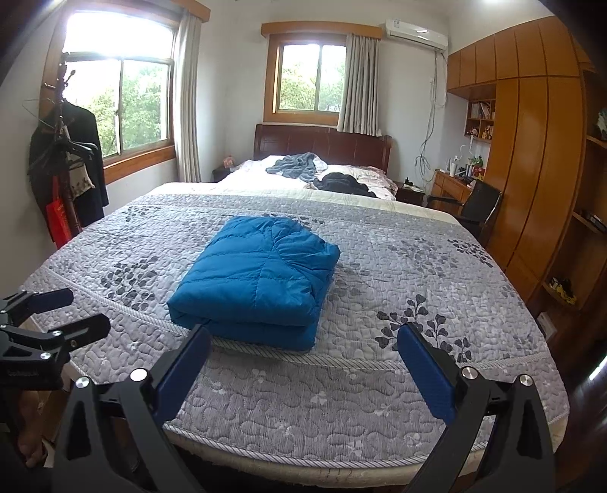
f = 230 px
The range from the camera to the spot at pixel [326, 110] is 2.61 m.
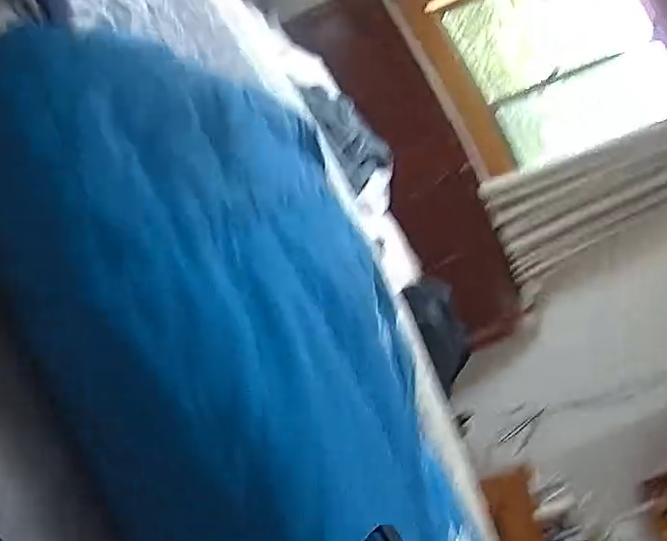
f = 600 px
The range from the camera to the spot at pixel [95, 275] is 0.12 m.
